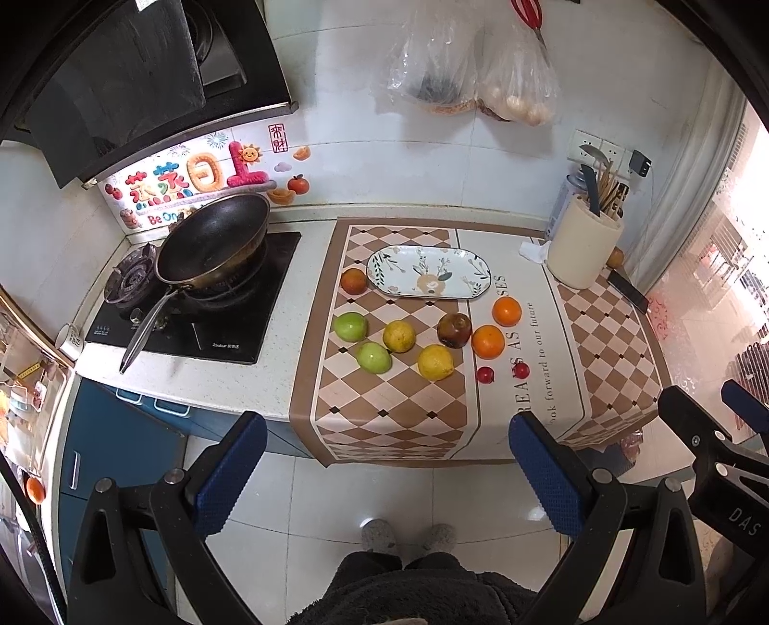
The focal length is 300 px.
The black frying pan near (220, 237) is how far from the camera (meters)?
Roughly 0.658 meters.
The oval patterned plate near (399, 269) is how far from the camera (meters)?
Roughly 0.665 meters.
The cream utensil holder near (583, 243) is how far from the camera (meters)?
Roughly 0.545 meters.
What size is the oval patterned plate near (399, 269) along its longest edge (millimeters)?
Roughly 281 millimeters.
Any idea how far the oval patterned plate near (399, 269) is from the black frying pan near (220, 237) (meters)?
Roughly 0.474 meters.
